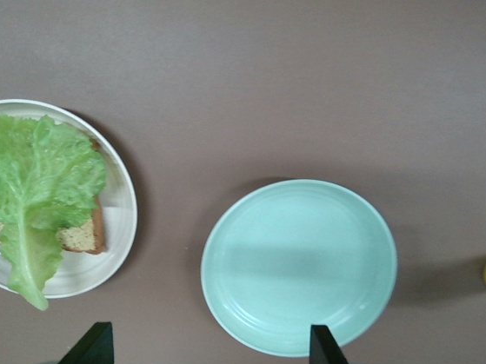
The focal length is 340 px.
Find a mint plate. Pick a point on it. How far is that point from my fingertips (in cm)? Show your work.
Where the fingertips would meet: at (214, 332), depth ≈ 16.4 cm
Mint plate: at (297, 265), depth ≈ 36.8 cm
Ahead = object depth − fingertip depth = 36.8 − 16.4 = 20.4 cm
Right of the fingertips ≈ 7.7 cm
Down from the fingertips ≈ 0.1 cm
Distance = √(ahead² + right² + down²) = √(20.4² + 7.7² + 0.1²) = 21.8 cm
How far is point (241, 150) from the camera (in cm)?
33.7
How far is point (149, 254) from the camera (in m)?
0.368
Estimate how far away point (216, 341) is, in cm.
39.8
